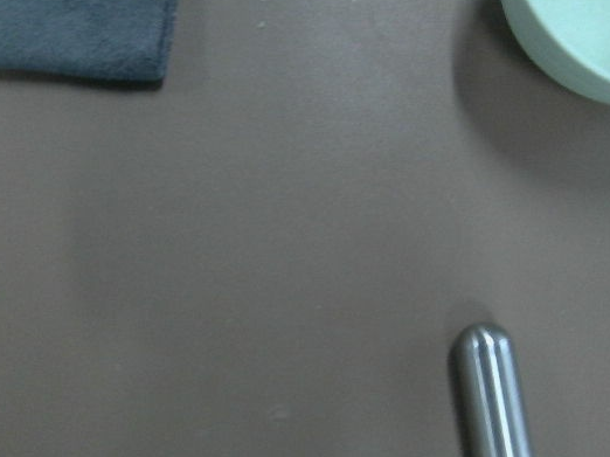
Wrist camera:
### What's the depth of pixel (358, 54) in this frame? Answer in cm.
26.0

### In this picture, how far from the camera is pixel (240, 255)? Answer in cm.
24.8

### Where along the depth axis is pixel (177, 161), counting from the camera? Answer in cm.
25.3

